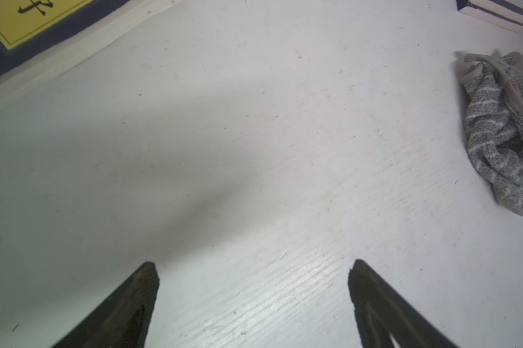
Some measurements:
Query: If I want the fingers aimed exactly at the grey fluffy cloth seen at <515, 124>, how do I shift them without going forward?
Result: Right 261 mm, up 5 mm.
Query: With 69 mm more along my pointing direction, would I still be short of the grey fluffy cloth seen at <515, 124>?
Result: Yep.
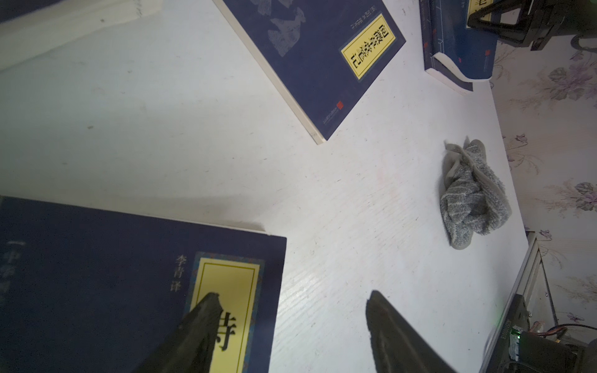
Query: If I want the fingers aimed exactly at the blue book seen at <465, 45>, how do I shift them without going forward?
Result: Right 270 mm, up 122 mm.
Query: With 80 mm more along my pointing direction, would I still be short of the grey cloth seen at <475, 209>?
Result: Yep.
